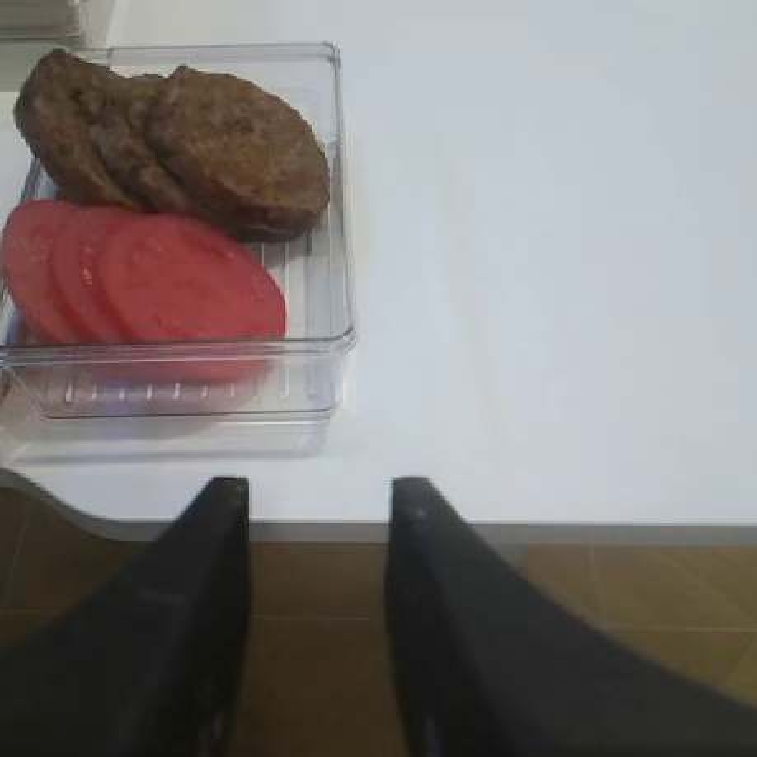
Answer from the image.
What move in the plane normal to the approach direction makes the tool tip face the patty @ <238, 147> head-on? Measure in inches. Translate 1.4 inches left and 1.1 inches up.
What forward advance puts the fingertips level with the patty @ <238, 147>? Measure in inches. The patty @ <238, 147> is 10.7 inches ahead.
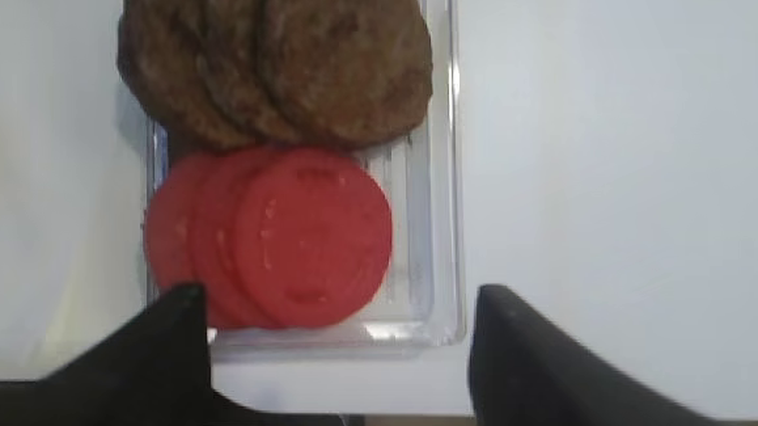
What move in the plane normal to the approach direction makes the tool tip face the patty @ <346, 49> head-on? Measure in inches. Translate 0.1 inches right and 1.0 inches up.
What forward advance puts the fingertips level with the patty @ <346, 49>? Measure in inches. The patty @ <346, 49> is 7.2 inches ahead.
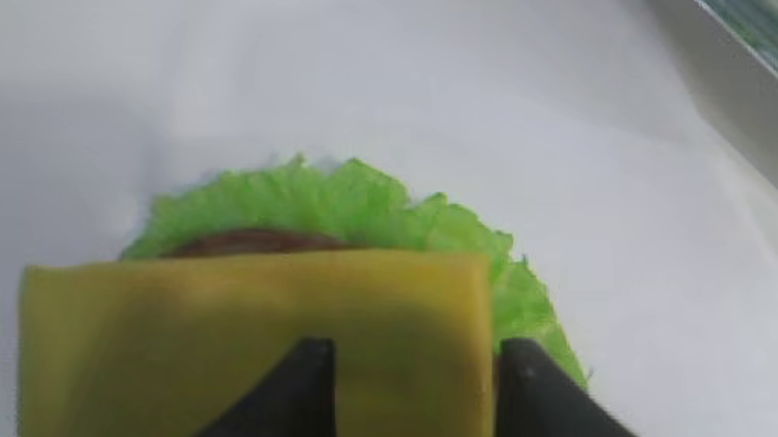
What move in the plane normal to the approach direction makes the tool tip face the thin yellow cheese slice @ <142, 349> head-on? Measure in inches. Translate 1.9 inches left and 0.1 inches up.
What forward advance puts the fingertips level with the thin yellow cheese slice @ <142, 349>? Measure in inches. The thin yellow cheese slice @ <142, 349> is 0.5 inches ahead.
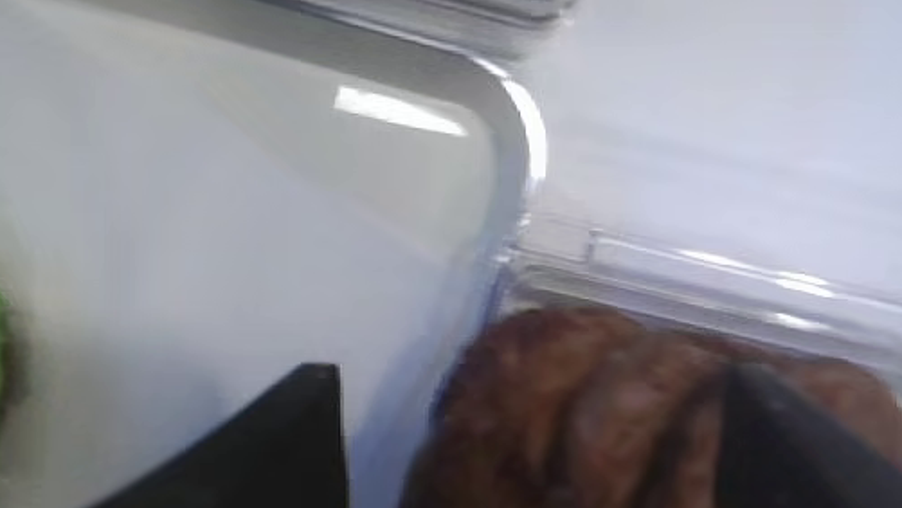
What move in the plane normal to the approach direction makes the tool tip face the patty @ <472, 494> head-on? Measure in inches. Translate 0.5 inches left and 2.0 inches down.
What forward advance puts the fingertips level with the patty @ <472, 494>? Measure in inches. The patty @ <472, 494> is 2.1 inches ahead.
